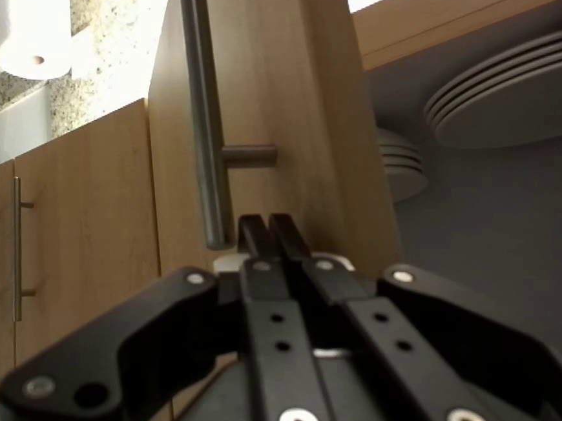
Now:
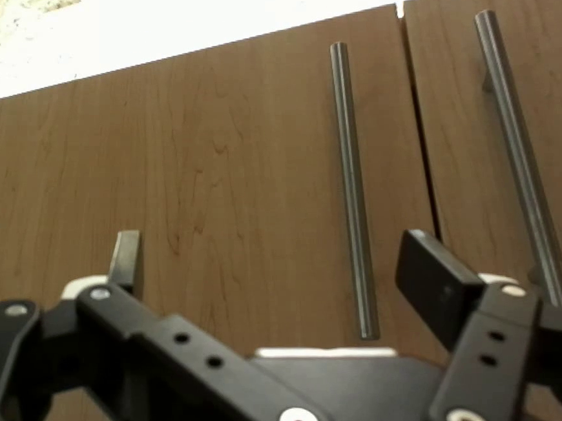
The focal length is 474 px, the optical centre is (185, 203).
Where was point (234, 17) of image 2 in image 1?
out of view
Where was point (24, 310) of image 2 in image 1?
on the gripper
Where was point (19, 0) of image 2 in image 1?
out of view
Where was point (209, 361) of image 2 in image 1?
on the gripper
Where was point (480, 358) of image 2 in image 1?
on the gripper
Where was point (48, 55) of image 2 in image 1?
[151, 35]
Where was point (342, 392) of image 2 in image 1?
on the gripper
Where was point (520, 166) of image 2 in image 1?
out of view
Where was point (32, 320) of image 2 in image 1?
on the gripper
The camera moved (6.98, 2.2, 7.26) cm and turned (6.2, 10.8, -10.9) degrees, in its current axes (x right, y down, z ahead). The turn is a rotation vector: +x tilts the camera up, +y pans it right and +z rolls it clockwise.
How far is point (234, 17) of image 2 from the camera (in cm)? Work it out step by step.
In image 1: out of view, so can't triangulate
Depth: about 79.7 cm
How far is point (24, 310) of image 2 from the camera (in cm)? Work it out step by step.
In image 1: it moves with the camera, so can't triangulate
Depth: about 10.8 cm
